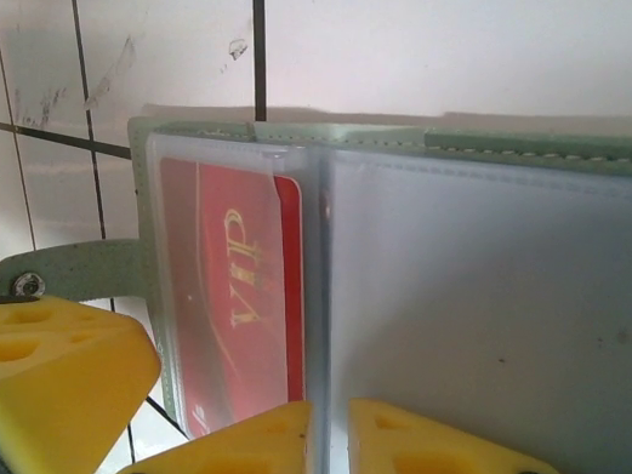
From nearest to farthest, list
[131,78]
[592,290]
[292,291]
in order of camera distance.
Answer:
[592,290] → [292,291] → [131,78]

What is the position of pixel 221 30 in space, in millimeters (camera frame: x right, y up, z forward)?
(-22, 49, 114)

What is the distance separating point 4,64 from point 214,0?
18.0 cm

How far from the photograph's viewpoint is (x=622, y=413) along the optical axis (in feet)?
0.199

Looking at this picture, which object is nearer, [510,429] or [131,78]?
[510,429]

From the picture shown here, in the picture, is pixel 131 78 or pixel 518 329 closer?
pixel 518 329

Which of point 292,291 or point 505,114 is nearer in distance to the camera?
point 505,114

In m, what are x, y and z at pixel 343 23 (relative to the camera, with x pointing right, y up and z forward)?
(0.005, 0.039, 0.088)

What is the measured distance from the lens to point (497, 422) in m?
0.072

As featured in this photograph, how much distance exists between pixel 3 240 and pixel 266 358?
0.953ft

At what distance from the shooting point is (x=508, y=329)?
6.8 centimetres

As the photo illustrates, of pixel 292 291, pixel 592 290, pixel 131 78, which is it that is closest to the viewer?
pixel 592 290

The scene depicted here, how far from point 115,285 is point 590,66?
0.146 meters

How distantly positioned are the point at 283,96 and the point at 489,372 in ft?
0.225

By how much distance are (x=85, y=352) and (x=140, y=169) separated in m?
0.056

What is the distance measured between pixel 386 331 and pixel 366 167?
2.8 cm

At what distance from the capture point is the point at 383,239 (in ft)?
0.260

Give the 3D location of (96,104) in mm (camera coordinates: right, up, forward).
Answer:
(-78, 47, 171)

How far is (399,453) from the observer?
0.225 ft

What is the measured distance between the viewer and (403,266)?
7.8 centimetres

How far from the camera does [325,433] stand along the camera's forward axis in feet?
0.327

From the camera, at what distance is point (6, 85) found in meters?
0.239

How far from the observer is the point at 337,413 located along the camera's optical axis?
0.313 ft
